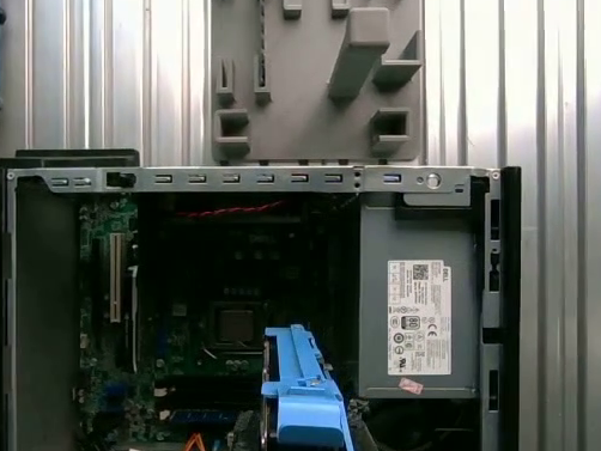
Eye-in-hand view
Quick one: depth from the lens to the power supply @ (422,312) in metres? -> 0.321
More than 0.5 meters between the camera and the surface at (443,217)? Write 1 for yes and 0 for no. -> 0
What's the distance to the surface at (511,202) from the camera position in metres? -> 0.311
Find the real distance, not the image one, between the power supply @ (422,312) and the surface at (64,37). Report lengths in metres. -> 0.438
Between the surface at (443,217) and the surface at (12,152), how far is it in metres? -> 0.422
